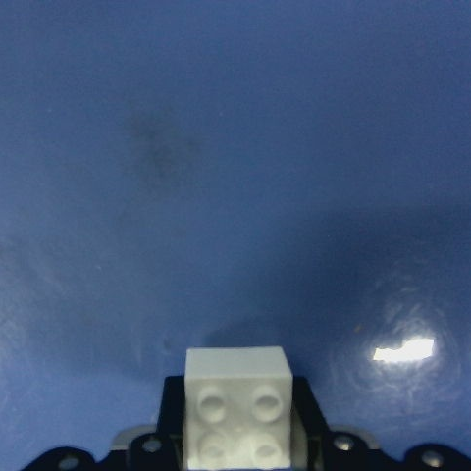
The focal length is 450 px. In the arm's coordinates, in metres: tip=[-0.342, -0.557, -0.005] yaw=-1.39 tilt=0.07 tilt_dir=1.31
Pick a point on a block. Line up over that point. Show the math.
Block: at (237, 388)
Where the gripper would land: (239, 400)
Gap right in the picture ≈ -0.001 m
Gap up in the picture ≈ 0.013 m
Picture right, in the arm's axes = (cos(yaw), sin(yaw)) = (cos(-1.39), sin(-1.39)) = (0.180, -0.984)
Picture up, in the arm's axes = (-sin(yaw), cos(yaw)) = (0.984, 0.180)
Move = gap right × picture right + gap up × picture up = -0.001 × (0.180, -0.984) + 0.013 × (0.984, 0.180) = (0.013, 0.003) m
Target = tip + move = (-0.342, -0.557) + (0.013, 0.003) = (-0.329, -0.554) m
Length of the move = √(0.013² + 0.003²) = 0.013 m
Lined up before moving (within 0.02 m)? 0.013 < 0.02, so yes
